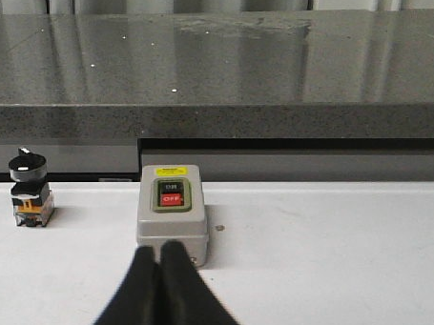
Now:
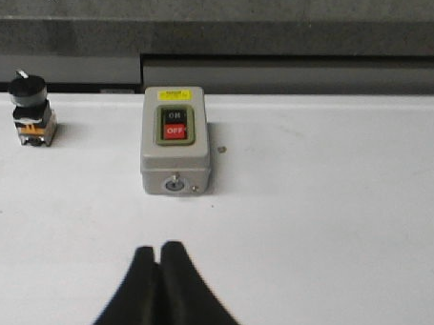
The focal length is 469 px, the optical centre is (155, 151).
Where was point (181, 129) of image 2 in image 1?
[178, 197]
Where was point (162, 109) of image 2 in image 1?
[159, 181]
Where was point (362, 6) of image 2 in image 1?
[345, 94]
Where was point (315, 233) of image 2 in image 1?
[322, 304]
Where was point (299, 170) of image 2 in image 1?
[299, 245]
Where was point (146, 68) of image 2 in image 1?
[144, 155]
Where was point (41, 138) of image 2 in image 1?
[37, 218]
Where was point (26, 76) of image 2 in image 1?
[27, 152]
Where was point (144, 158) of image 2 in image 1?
[141, 224]
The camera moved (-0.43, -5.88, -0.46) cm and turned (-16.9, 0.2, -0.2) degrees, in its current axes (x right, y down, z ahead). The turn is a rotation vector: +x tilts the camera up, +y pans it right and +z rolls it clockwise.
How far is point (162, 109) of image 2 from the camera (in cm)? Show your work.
Match in image 1: (159, 181)
Lens distortion: small
Without the rotation = (159, 181) rotated by (16.9, -0.2, 0.2) degrees = (158, 41)
Disparity in y = 41 - 109 = -68 px
Pixels from centre = 41 - 151 = -110 px
Depth = (focal length * move down - pixels from centre * move ahead) / disparity = (469 * (-5.88) - (-110) * (-0.46)) / (-68) = (-2757.72 - 50.6) / (-68) = -2808.32 / (-68) = 41.3 cm
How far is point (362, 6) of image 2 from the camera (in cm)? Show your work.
Match in image 1: (345, 94)
Lens distortion: small
Without the rotation = (345, 94) rotated by (16.9, -0.2, 0.2) degrees = (360, -55)
Disparity in y = -55 - 6 = -61 px
Pixels from centre = -55 - 151 = -206 px
Depth = (focal length * move down - pixels from centre * move ahead) / disparity = (469 * (-5.88) - (-206) * (-0.46)) / (-61) = (-2757.72 - 94.76) / (-61) = -2852.48 / (-61) = 46.8 cm
